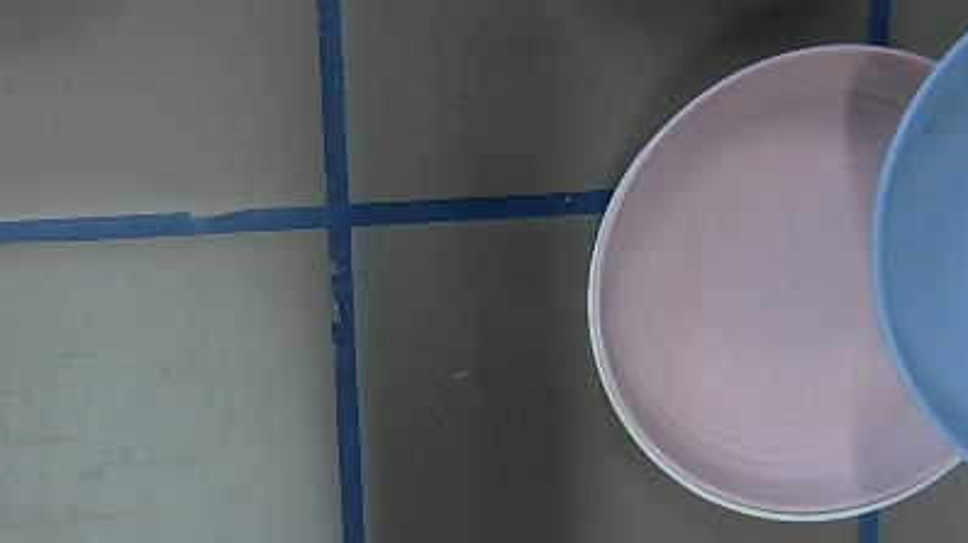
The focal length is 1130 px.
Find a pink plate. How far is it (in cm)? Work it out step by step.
Position in the image: (744, 364)
Edge pixels: (753, 66), (781, 518)
Size in the image = sqrt((781 - 753)**2 + (518 - 66)**2) = 453 px
Actual size ~ 19.7 cm
Distance from the camera = focal length * actual size / size in the image = 1130 * 19.7 / 453 = 49.1 cm
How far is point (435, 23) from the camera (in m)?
0.491
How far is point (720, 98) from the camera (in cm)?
47.4
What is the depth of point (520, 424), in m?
0.516
